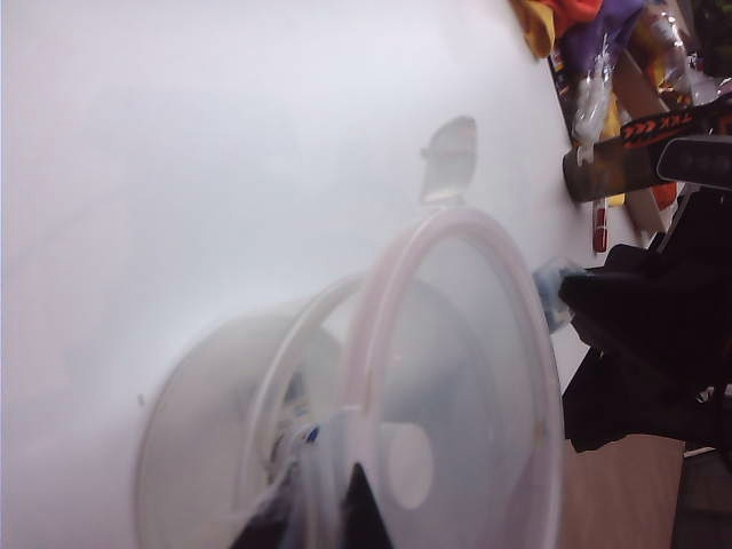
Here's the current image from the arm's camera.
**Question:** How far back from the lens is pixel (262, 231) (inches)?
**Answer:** Pixel (262, 231) has a depth from the camera of 9.9in.

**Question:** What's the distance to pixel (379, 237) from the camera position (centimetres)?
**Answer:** Along the camera's viewing axis, pixel (379, 237) is 32.6cm out.

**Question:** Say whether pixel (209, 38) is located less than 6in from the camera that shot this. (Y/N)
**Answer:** N

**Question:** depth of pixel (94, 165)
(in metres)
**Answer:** Relative to the camera, pixel (94, 165) sits at a depth of 0.191m.

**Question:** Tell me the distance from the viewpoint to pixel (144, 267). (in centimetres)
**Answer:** Seen from the camera, pixel (144, 267) lies at a depth of 20.1cm.

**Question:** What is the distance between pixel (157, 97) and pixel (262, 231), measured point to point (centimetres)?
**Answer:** Taking depth into account, pixel (157, 97) and pixel (262, 231) are 7.2cm apart.

